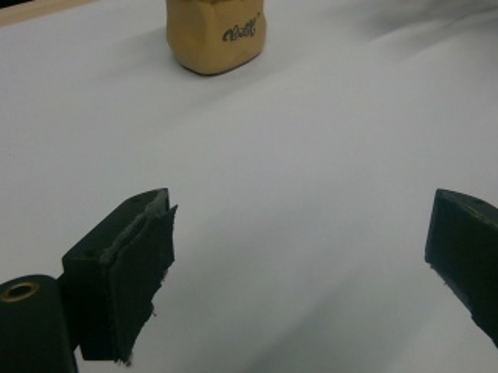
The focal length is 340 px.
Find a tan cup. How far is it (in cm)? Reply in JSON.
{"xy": [217, 27], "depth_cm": 25.1}
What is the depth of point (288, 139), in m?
0.241
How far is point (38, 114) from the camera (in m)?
0.248
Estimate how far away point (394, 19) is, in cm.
35.6
